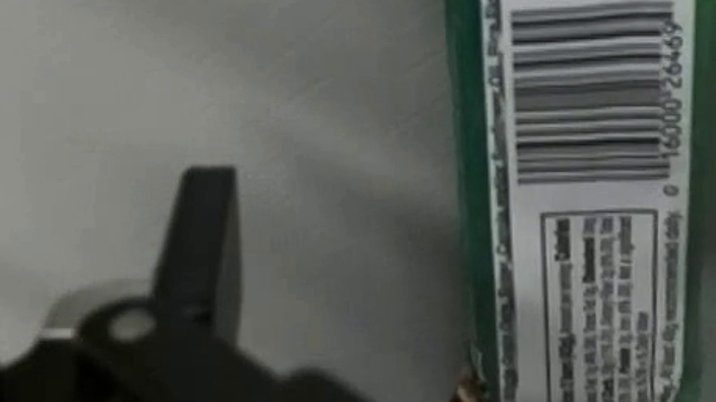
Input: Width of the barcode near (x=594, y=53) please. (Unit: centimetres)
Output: Something like 2.7cm.
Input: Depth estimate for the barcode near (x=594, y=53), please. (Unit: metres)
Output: Its depth is about 0.180m.
